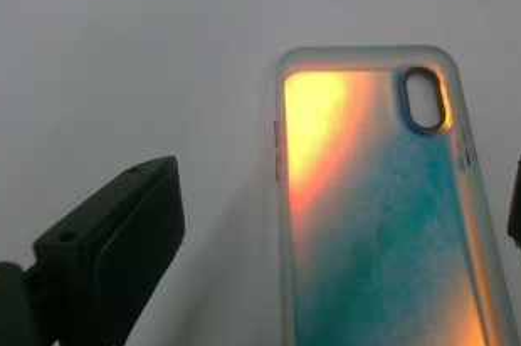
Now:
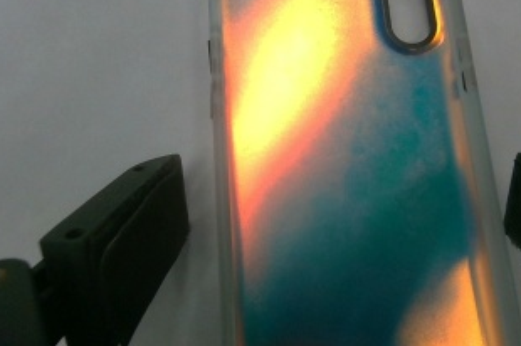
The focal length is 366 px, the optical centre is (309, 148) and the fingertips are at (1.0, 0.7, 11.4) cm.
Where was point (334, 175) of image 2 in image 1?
[368, 228]
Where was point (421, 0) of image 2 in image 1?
[433, 95]
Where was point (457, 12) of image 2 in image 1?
[461, 105]
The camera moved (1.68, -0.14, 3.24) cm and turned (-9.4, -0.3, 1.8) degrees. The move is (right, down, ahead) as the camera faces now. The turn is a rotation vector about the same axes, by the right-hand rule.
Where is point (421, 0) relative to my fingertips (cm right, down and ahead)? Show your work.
Match in image 1: (433, 95)
Lens distortion: small
Corrected for the turn = (433, 95) rotated by (9.4, 0.3, -1.8) degrees = (437, 27)
Parallax in y = 27 - 0 = 27 px
Pixels from centre = 27 - 148 = -121 px
Depth = (focal length * move down - pixels from centre * move ahead) / parallax = (366 * (-0.14) - (-121) * 3.24) / 27 = (-51.24 - (-392.04)) / 27 = 340.8 / 27 = 12.6 cm
Right of the camera = (x - centre x) * depth / focal length = (421 - 309) * 12.6 / 366 = 3.9 cm
Down from the camera = (y - centre y) * depth / focal length = (0 - 148) * 12.6 / 366 = -5.1 cm
Offset = (right, down, depth) - fingertips = (3.9, -5.1, 12.6) - (1.0, 0.7, 11.4) = (2.9, -5.8, 1.2) cm
If I closed now, would that point be between the fingertips? no
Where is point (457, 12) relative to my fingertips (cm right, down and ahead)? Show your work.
Match in image 1: (461, 105)
Lens distortion: small
Corrected for the turn = (461, 105) rotated by (9.4, 0.3, -1.8) degrees = (466, 37)
Parallax in y = 37 - 12 = 25 px
Pixels from centre = 37 - 148 = -111 px
Depth = (focal length * move down - pixels from centre * move ahead) / parallax = (366 * (-0.14) - (-111) * 3.24) / 25 = (-51.24 - (-359.64)) / 25 = 308.4 / 25 = 12.3 cm
Right of the camera = (x - centre x) * depth / focal length = (457 - 309) * 12.3 / 366 = 5.0 cm
Down from the camera = (y - centre y) * depth / focal length = (12 - 148) * 12.3 / 366 = -4.6 cm
Offset = (right, down, depth) - fingertips = (5.0, -4.6, 12.3) - (1.0, 0.7, 11.4) = (4.0, -5.3, 0.9) cm
If I closed now, would that point be between the fingertips? no
